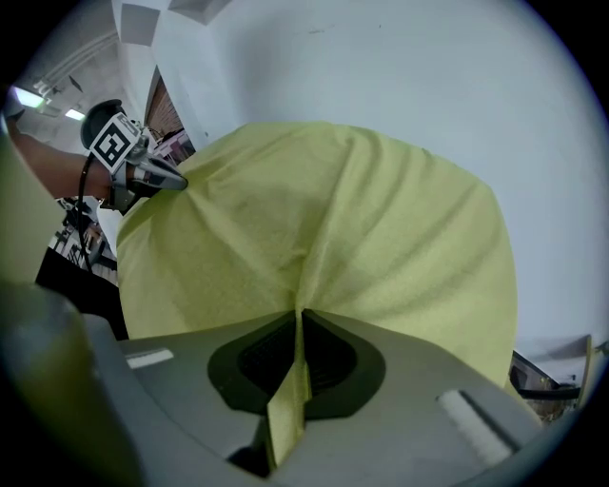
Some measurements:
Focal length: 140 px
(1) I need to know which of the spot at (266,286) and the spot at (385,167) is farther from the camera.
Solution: The spot at (385,167).
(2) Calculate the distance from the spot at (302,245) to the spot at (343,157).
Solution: 17.9 cm.
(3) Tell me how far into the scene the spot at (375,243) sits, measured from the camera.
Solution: 14.2 cm.
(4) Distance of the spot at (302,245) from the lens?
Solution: 14.9 cm.
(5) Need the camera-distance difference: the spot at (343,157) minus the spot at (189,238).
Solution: 4.4 cm.
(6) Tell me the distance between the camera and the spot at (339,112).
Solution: 35.3 cm.
